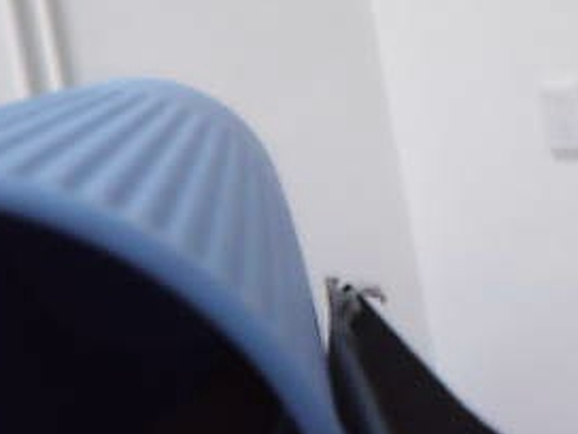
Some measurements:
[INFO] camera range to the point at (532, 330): 4 feet.
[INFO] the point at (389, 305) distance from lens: 5 feet.
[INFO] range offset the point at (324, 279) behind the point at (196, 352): 4 feet.
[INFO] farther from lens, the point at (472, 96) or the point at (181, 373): The point at (472, 96).
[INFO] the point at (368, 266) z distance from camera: 5 feet.
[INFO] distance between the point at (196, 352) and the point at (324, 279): 4 feet.
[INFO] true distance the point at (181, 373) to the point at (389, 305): 4 feet.
